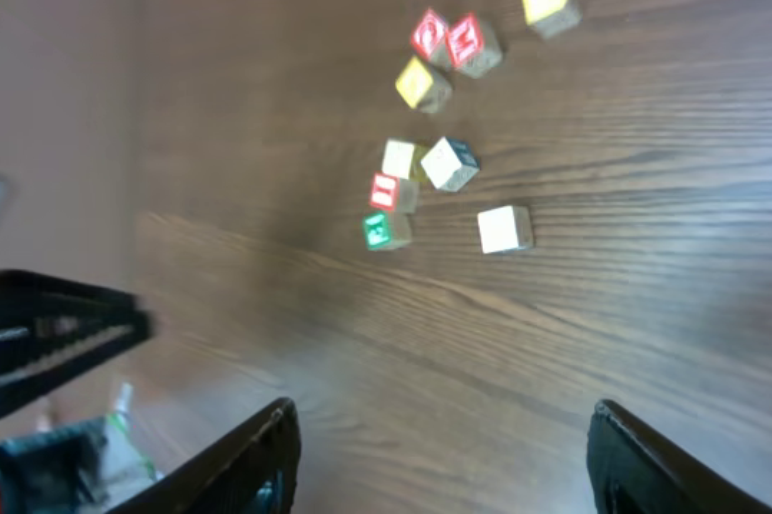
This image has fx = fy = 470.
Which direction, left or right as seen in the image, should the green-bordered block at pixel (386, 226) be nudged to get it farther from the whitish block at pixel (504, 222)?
left
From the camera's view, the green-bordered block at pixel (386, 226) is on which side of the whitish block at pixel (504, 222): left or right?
left
